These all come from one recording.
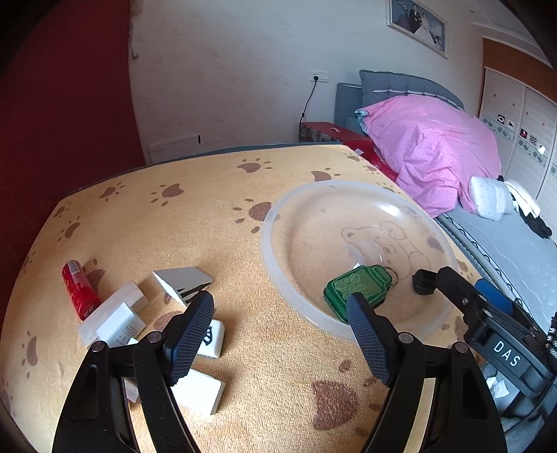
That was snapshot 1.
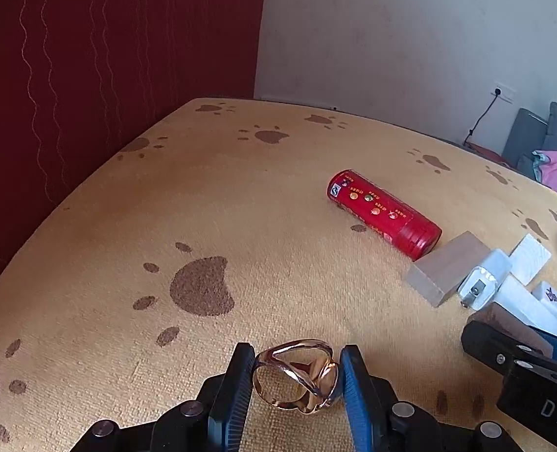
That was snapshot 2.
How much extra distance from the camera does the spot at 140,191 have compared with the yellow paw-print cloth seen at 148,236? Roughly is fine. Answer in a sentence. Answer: I'd say 0.04m.
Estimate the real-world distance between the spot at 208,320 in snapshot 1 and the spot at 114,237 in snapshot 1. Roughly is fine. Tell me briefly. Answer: approx 0.24m
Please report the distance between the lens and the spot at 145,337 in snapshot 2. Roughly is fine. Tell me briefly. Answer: Around 0.13m.
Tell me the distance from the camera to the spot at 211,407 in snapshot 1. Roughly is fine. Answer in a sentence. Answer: I'd estimate 0.11m.
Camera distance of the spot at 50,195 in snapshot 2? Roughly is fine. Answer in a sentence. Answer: The depth is 0.21m.
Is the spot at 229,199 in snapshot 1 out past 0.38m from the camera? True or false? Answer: False.
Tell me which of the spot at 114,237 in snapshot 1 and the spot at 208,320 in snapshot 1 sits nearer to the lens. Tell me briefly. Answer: Should be the spot at 208,320 in snapshot 1.
